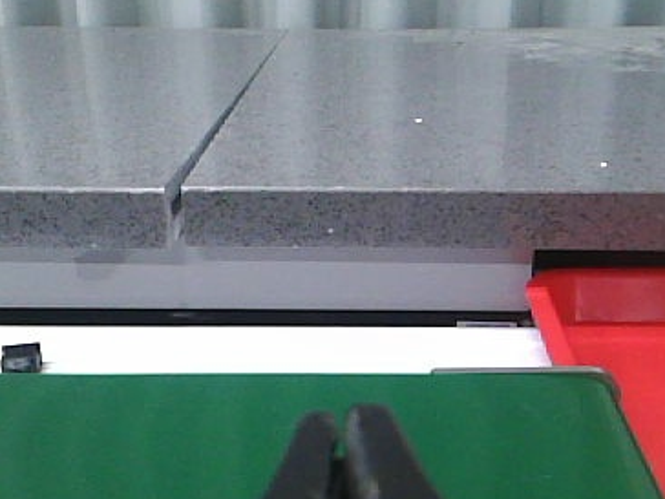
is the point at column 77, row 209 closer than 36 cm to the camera Nope.
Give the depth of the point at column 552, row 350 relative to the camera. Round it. 48 cm.
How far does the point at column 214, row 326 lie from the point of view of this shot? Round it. 58 cm.
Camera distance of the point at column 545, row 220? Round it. 53 cm.
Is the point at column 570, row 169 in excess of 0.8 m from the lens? Nope.
